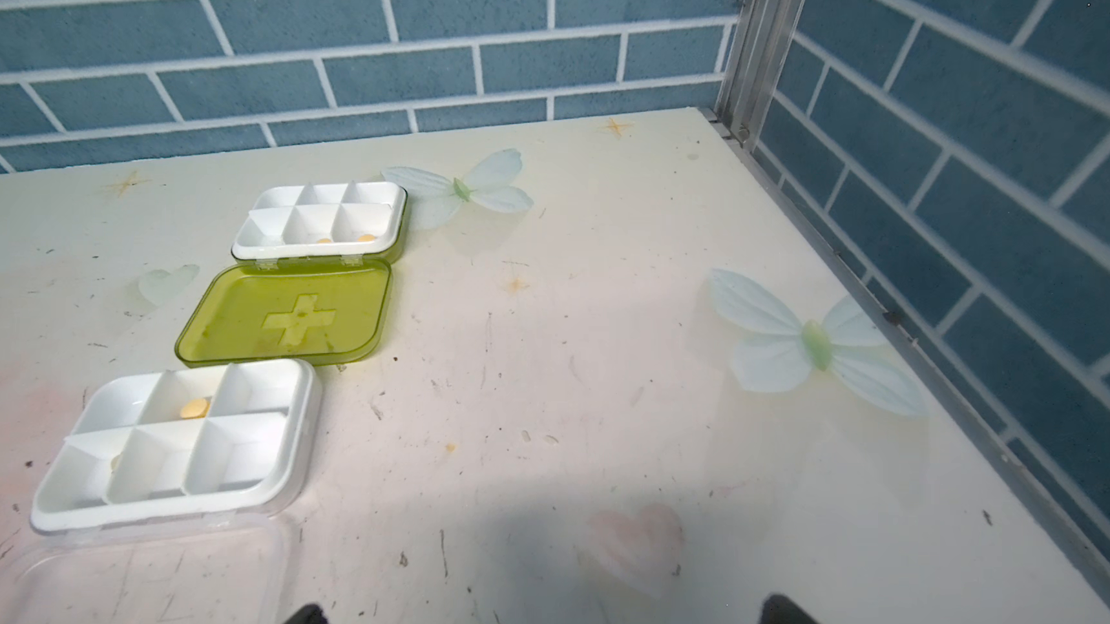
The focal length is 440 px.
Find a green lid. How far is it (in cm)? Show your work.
Pixel: (304, 310)
Edges: (192, 315), (384, 311)
Apparent size = √((384 - 192)² + (315 - 311)²) = 192 px
Physical size ≈ 10.2 cm
Distance = focal length · physical size / apparent size = 440 · 10.2 / 192 = 23.4 cm
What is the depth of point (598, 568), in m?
0.163
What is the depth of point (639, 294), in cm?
25.0
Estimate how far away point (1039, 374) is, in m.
0.224
